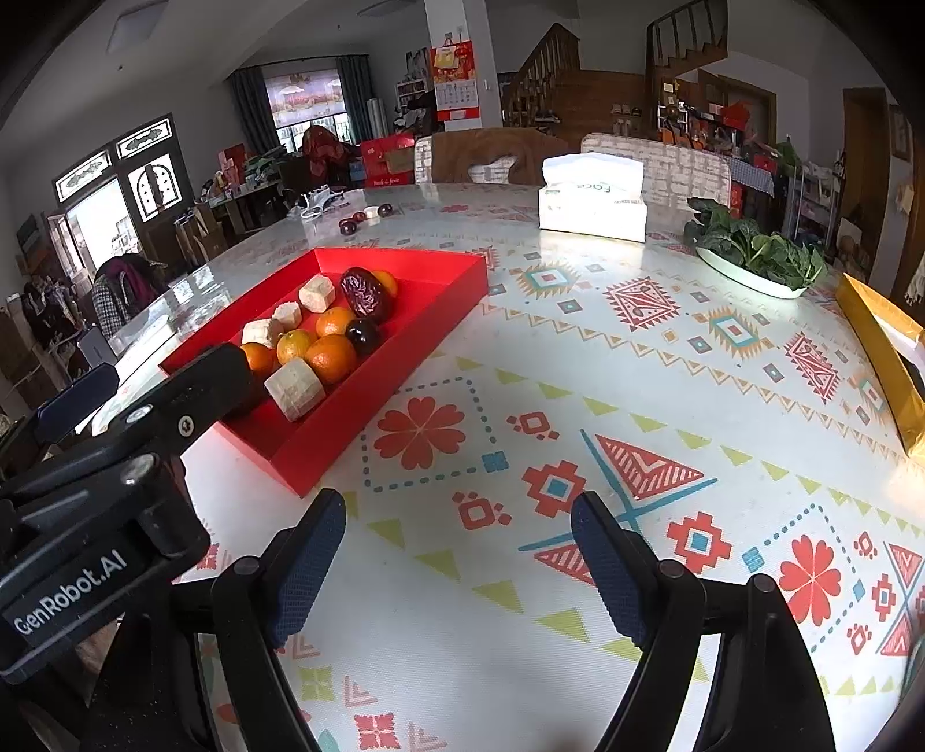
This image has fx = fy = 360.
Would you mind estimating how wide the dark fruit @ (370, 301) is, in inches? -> 1.2
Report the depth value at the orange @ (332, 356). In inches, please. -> 8.6
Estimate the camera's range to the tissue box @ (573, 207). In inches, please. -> 14.7
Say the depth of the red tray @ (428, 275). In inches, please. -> 12.8
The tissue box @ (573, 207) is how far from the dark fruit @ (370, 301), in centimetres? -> 28.4
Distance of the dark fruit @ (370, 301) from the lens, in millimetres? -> 264
